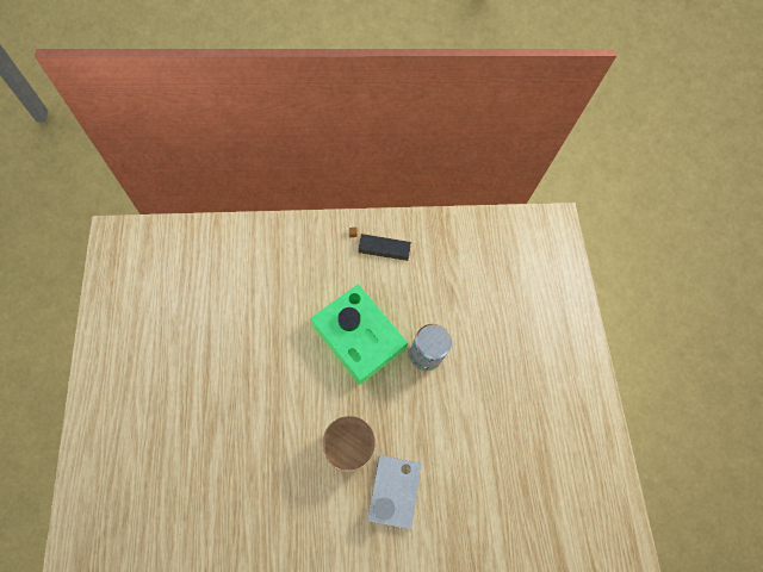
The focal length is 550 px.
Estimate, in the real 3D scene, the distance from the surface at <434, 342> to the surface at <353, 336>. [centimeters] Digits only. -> 17.4
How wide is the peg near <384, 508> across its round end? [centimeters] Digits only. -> 4.0
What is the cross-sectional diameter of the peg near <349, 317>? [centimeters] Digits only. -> 4.8
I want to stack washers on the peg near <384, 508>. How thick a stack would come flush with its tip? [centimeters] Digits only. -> 3.5
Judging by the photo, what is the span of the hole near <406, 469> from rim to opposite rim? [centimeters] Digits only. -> 2.0
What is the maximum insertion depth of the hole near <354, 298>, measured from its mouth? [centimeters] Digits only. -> 4.2
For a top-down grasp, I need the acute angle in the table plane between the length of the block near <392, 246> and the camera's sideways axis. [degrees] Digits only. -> 8
